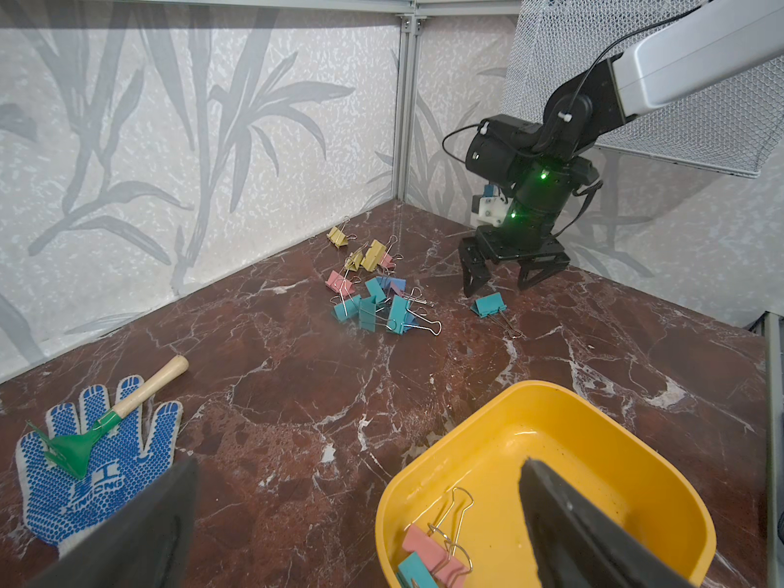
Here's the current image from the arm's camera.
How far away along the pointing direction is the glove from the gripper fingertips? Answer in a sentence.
The fingertips would come level with the glove after a forward move of 12.9 cm.
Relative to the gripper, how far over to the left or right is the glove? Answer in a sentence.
The left/right gap between the gripper fingers and the glove measures 26.9 cm to the left.
